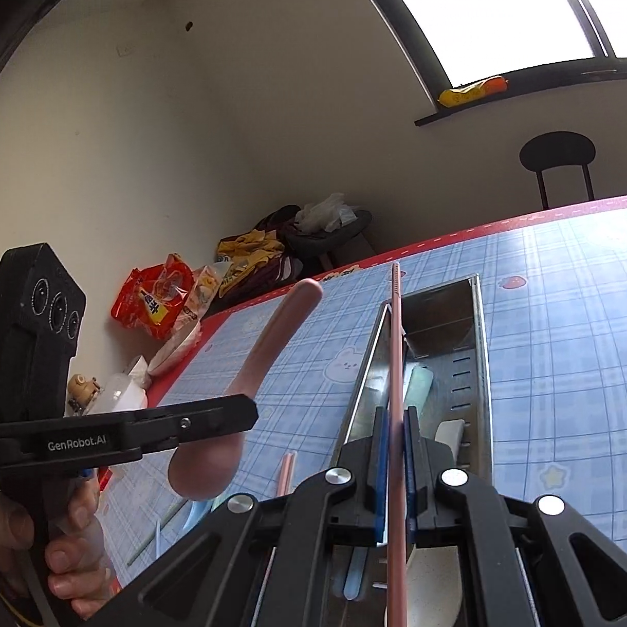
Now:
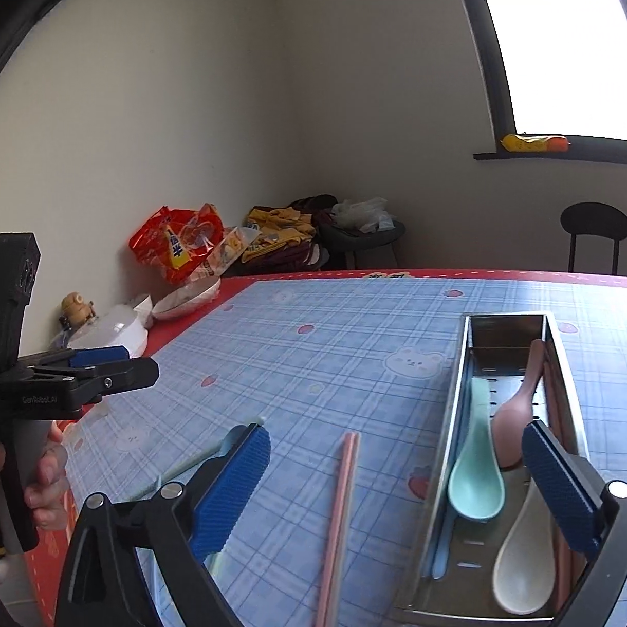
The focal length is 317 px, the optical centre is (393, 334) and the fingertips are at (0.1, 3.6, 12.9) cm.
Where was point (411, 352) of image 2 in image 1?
[349, 354]
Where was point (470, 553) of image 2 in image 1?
[384, 573]
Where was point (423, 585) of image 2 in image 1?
[338, 606]
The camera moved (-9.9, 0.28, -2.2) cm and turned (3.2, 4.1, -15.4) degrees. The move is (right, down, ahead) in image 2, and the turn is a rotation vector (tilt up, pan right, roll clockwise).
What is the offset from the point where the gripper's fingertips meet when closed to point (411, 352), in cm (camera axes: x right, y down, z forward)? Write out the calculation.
Match in image 1: (349, 354)
Lens distortion: small
With the camera's turn undone = (349, 354) rotated by (-3.2, -4.1, 15.4) degrees = (319, 356)
Parallax in x = 319 - 411 = -92 px
Pixels from centre = 319 - 393 = -74 px
Depth = (focal length · move right - pixels from centre · move ahead) / parallax = (317 · (-9.9) - (-74) · (-2.2)) / (-92) = (-3138.3 - 162.8) / (-92) = -3301.1 / (-92) = 35.9 cm
Right of the camera = (x - centre x) · depth / focal length = (411 - 393) · 35.9 / 317 = 2.0 cm
Down from the camera = (y - centre y) · depth / focal length = (352 - 334) · 35.9 / 317 = 2.0 cm
Offset = (right, down, depth) - fingertips = (2.0, 2.0, 35.9) - (0.1, 3.6, 12.9) = (1.9, -1.6, 23.0) cm
Would closing now pinch that exact spot? no
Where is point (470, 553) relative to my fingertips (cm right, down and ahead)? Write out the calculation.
Match in image 1: (384, 573)
Lens distortion: too large to triangulate
Depth ≈ 15.6 cm
Right of the camera ≈ 4.7 cm
Down from the camera ≈ 13.4 cm
Offset = (right, down, depth) - fingertips = (4.7, 13.4, 15.6) - (0.1, 3.6, 12.9) = (4.6, 9.8, 2.7) cm
Would closing now pinch that exact spot? no
